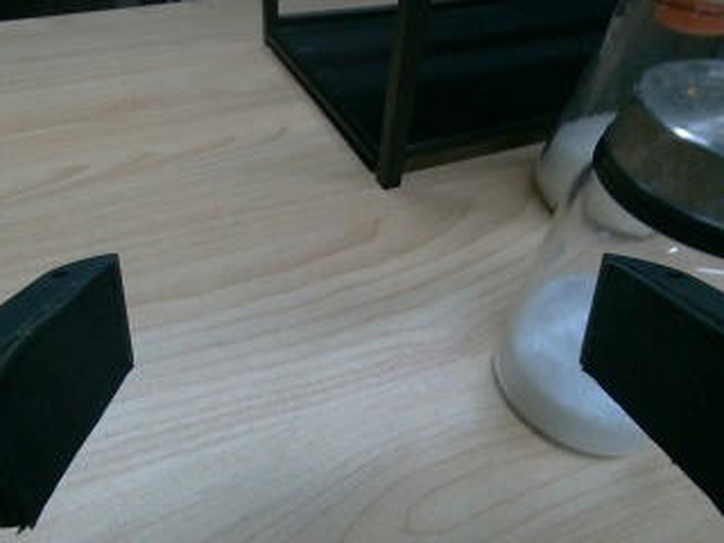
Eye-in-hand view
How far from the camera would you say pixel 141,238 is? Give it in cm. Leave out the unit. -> 20.8
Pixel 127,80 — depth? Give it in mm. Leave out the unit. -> 314
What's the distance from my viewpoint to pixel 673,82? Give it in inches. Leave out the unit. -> 4.5
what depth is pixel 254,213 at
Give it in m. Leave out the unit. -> 0.229
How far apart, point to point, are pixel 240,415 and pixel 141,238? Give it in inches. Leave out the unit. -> 3.9
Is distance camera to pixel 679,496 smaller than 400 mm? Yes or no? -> yes
